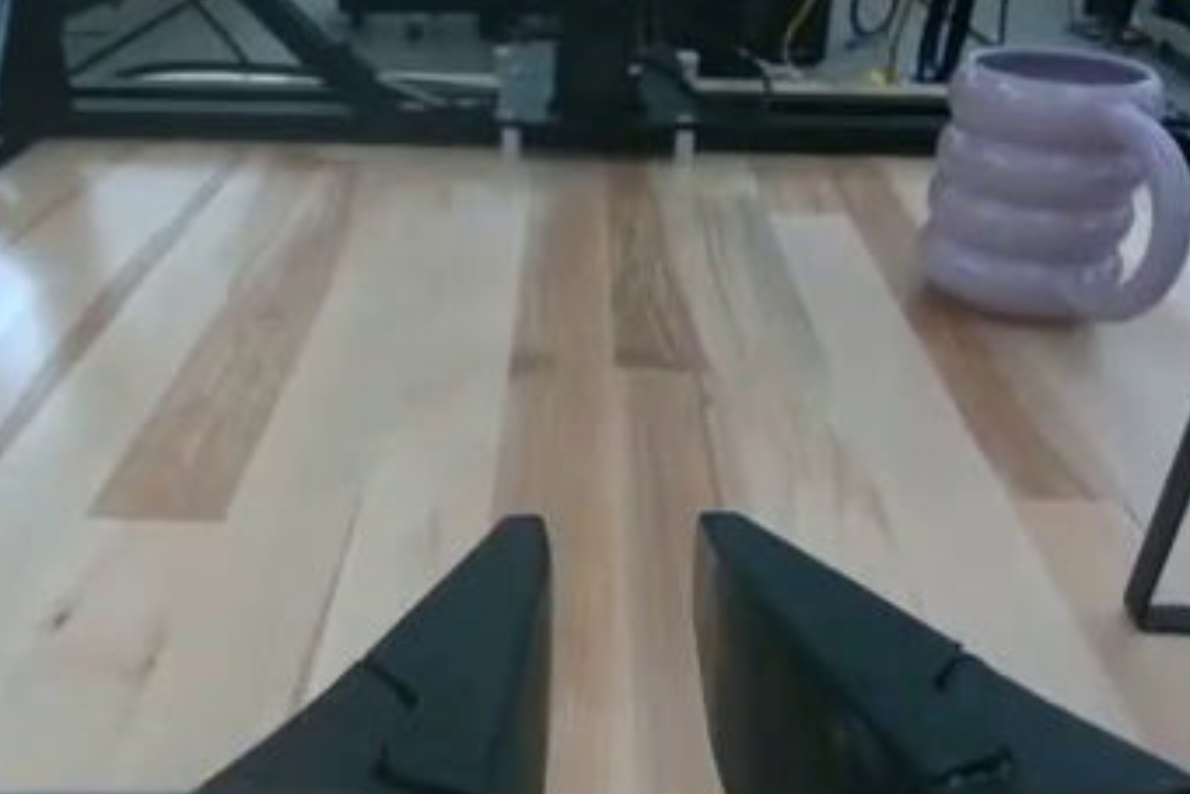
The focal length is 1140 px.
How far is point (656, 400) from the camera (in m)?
0.446
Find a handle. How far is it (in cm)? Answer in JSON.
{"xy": [1111, 299], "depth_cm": 46.2}
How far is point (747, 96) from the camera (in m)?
0.766
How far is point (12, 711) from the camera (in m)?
0.299
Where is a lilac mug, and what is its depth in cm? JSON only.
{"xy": [1055, 141], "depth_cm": 46.2}
